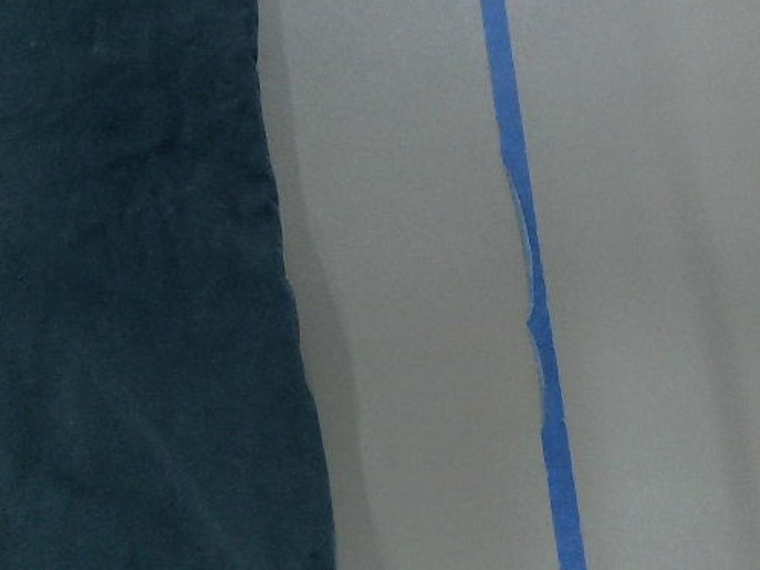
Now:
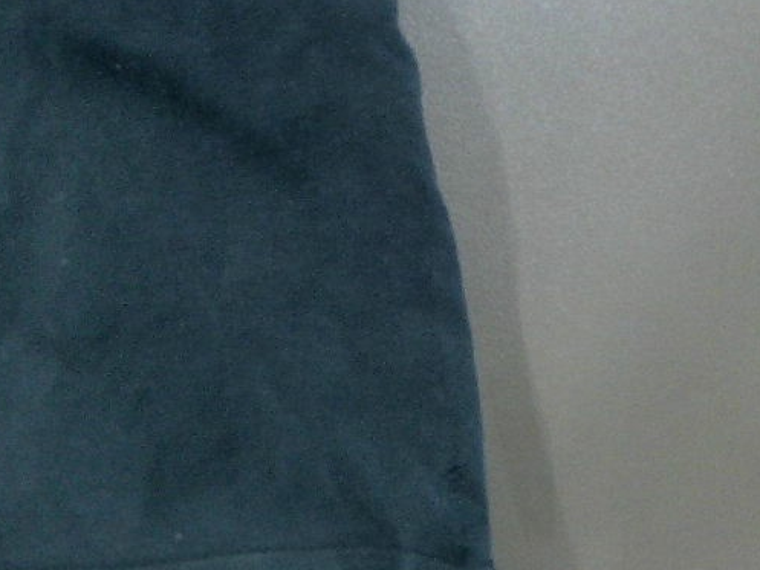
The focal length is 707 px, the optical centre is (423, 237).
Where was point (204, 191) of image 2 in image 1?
[160, 379]
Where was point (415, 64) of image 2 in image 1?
[293, 304]
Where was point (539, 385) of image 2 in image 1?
[371, 500]
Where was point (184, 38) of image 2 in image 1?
[147, 279]
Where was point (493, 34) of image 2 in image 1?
[343, 275]
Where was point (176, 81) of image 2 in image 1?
[142, 308]
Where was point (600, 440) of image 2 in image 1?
[408, 534]
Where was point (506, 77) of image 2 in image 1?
[351, 303]
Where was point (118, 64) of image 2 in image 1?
[105, 296]
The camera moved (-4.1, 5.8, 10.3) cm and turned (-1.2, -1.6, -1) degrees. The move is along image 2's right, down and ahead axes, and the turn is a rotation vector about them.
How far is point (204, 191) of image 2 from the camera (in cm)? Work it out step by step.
Match in image 1: (160, 379)
Lens distortion: small
Corrected for the turn = (160, 379) rotated by (1.2, 1.6, 1) degrees = (181, 358)
Disparity in y = 358 - 191 = 167 px
Pixels from centre = 358 - 237 = 121 px
Depth = (focal length × move down - pixels from centre × move ahead) / disparity = (707 × 5.8 - 121 × 10.3) / 167 = (4100.6 - 1246.3) / 167 = 2854.3 / 167 = 17.1 cm
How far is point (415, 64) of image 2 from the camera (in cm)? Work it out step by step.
Match in image 1: (293, 304)
Lens distortion: small
Corrected for the turn = (293, 304) rotated by (1.2, 1.6, 1) degrees = (313, 287)
Disparity in y = 287 - 64 = 223 px
Pixels from centre = 287 - 237 = 50 px
Depth = (focal length × move down - pixels from centre × move ahead) / disparity = (707 × 5.8 - 50 × 10.3) / 223 = (4100.6 - 515) / 223 = 3585.6 / 223 = 16.1 cm
